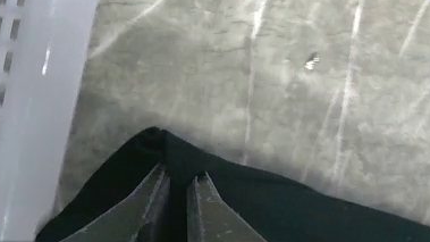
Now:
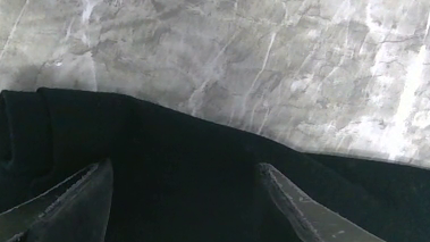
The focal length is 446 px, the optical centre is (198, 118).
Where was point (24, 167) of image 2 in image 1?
moved
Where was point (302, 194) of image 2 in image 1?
on the gripper
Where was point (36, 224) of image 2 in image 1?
on the gripper
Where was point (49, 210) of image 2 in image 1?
on the gripper
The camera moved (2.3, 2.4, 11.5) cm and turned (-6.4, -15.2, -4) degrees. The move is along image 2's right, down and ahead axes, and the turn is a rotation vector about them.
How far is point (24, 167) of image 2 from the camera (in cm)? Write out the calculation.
In image 1: it moved, so can't triangulate
Depth by eye ≈ 13.2 cm
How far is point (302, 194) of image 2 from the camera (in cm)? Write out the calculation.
In image 1: it moves with the camera, so can't triangulate
Depth by eye ≈ 11.3 cm
